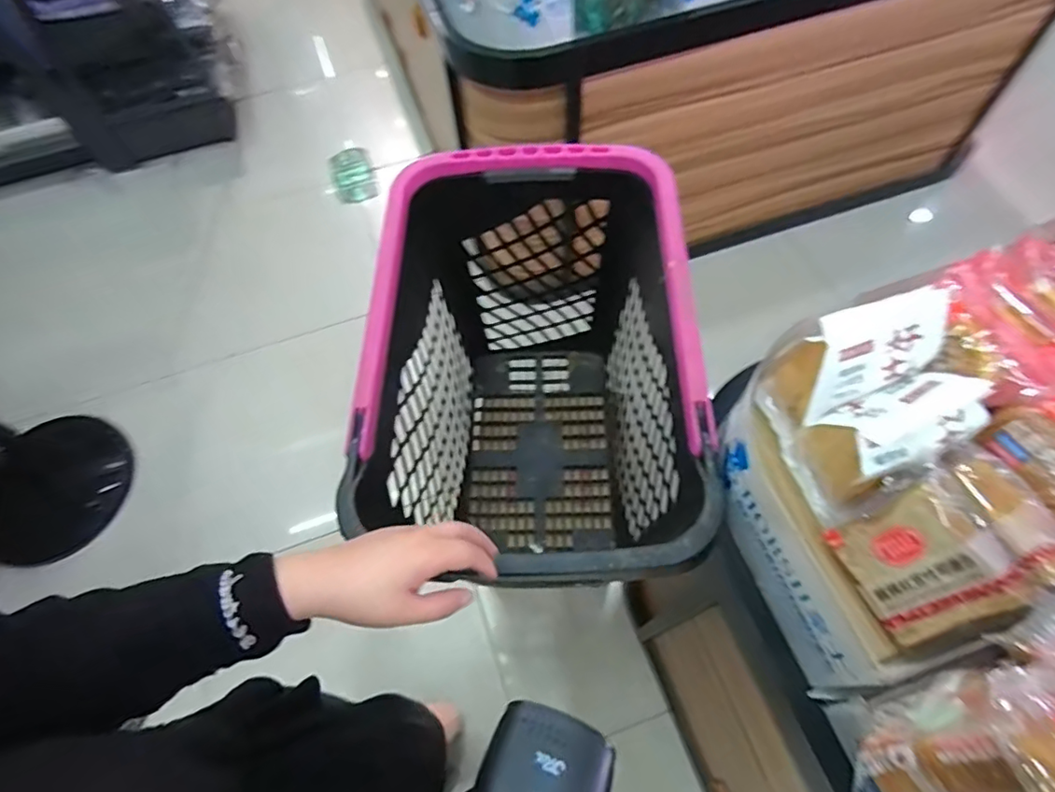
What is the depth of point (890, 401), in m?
0.432
